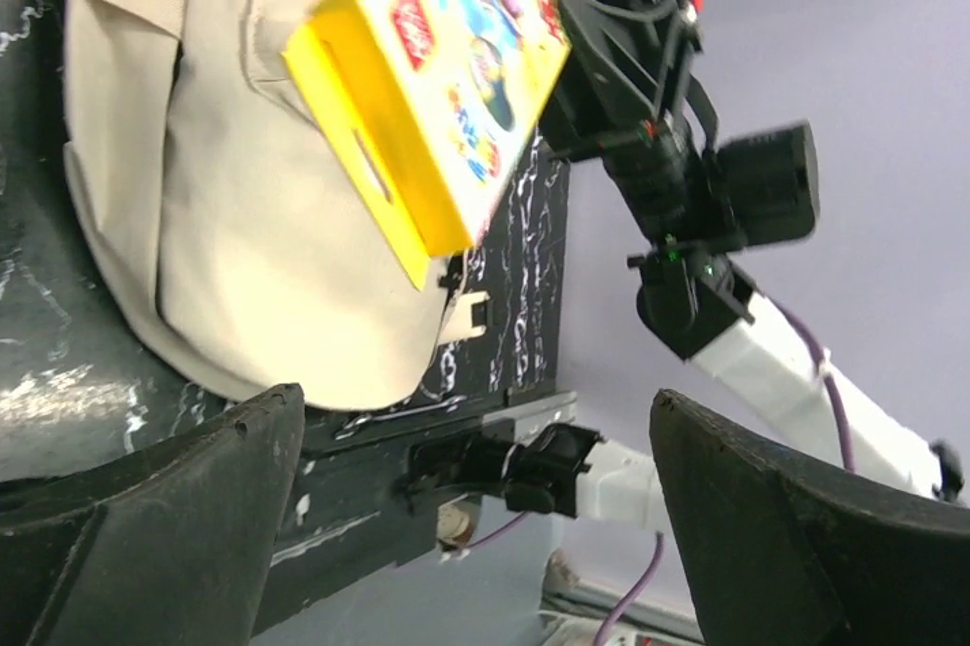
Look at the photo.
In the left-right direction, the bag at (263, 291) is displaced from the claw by 4.9 inches left.
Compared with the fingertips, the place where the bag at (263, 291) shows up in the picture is higher.
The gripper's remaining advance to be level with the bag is 6.0 inches.
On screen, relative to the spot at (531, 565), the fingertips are higher.
